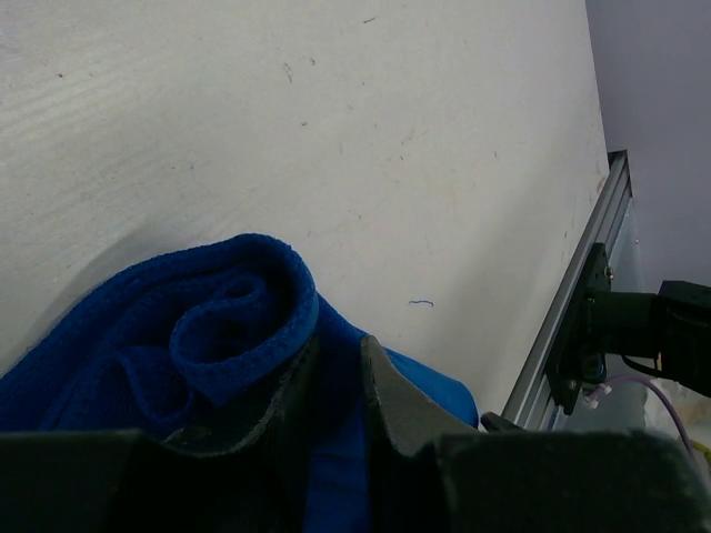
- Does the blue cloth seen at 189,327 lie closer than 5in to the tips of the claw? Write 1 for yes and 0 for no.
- 1
